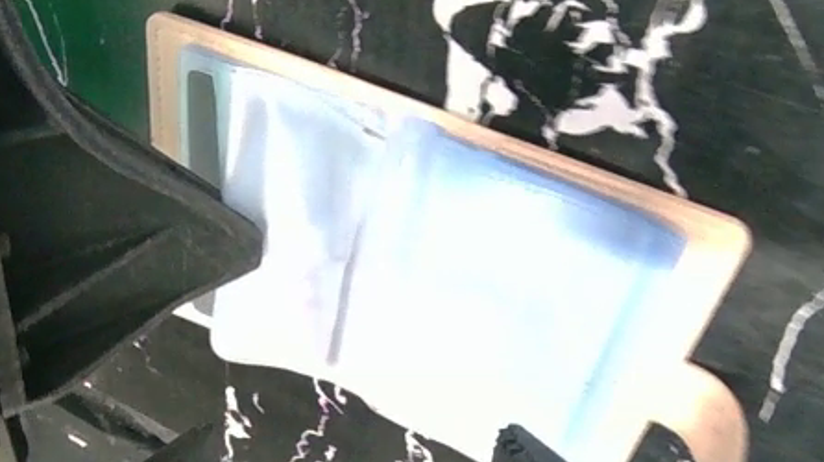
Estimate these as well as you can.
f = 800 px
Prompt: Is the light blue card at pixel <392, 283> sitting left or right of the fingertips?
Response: Right

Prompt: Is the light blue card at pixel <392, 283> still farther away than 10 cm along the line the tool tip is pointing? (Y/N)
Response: N

